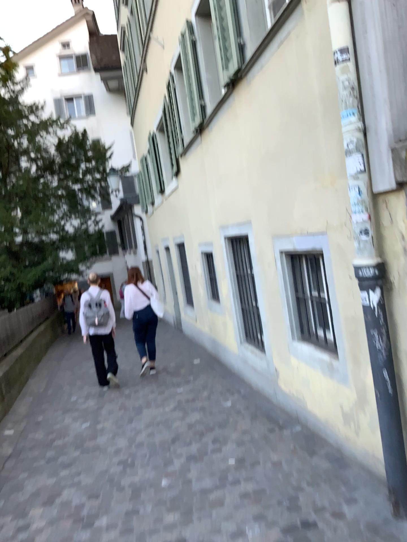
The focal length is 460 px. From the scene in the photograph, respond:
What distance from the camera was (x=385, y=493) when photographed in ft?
8.25

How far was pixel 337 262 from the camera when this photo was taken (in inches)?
114

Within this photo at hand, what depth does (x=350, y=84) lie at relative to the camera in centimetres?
227

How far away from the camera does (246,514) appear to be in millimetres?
2654

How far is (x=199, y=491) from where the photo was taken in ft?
9.92

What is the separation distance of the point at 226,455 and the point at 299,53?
2.91 meters

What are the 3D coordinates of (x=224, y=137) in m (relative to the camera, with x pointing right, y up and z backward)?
(0.23, 1.34, -4.78)

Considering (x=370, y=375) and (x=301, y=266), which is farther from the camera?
(x=301, y=266)

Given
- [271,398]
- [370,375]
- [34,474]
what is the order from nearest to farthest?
[370,375] < [34,474] < [271,398]

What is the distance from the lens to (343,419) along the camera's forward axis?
10.3 feet

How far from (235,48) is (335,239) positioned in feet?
6.95

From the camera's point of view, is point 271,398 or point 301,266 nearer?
point 301,266

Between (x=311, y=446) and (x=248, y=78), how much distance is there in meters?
3.00

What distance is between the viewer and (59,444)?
4520 mm

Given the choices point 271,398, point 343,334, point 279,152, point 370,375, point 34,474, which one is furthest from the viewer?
point 271,398

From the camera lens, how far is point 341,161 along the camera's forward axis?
8.52 feet

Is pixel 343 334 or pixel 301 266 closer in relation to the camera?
pixel 343 334

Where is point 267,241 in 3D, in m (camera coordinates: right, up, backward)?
(0.57, 0.21, -4.05)

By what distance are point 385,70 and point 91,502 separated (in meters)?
3.22

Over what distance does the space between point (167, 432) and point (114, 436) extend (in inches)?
22.3

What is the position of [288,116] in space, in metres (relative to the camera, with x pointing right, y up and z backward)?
(0.60, 1.05, -3.20)

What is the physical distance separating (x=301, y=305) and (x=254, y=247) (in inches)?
34.4

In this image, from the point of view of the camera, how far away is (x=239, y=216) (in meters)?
4.73
